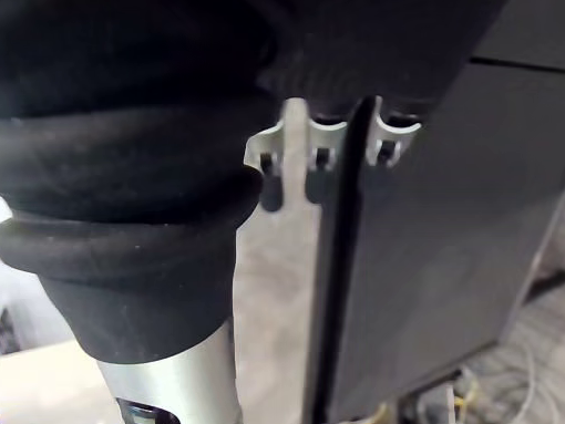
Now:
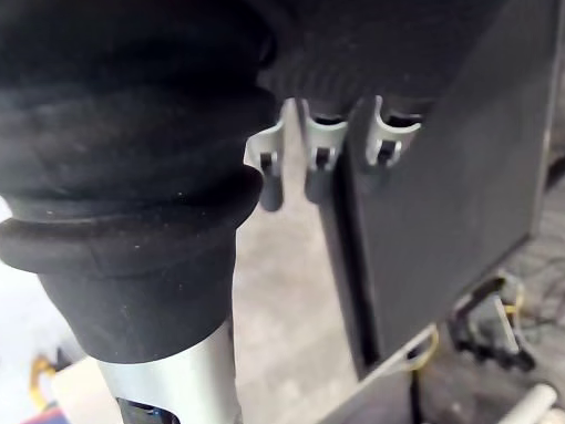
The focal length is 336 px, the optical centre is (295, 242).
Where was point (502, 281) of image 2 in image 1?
[459, 373]
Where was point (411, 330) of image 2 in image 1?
[364, 401]
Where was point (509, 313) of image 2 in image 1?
[457, 405]
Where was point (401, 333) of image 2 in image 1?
[354, 402]
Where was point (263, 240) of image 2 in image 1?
[256, 282]
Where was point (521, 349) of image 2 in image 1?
out of view
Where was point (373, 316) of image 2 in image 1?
[333, 378]
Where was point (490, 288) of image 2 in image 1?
[447, 377]
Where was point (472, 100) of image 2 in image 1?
[479, 209]
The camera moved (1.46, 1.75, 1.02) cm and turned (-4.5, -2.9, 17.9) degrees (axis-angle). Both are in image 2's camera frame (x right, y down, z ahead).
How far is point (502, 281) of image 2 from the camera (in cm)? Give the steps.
Same point in image 1: (459, 373)
Lens distortion: small
Corrected for the turn = (459, 373) rotated by (4.5, 2.9, -17.9) degrees = (506, 288)
Shift in y = 288 - 281 = 7 px, too small to triangulate
Estimated depth ~ 85.4 cm
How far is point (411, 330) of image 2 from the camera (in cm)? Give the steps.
Same point in image 1: (364, 401)
Lens distortion: small
Corrected for the turn = (364, 401) rotated by (4.5, 2.9, -17.9) degrees = (420, 342)
Shift in y = 342 - 330 = 12 px
Pixels from centre = 342 - 242 = 100 px
Depth = (focal length * move down - pixels from centre * move ahead) / shift = (336 * 1.75 - 100 * 1.02) / 12 = (588 - 102) / 12 = 486 / 12 = 40.5 cm
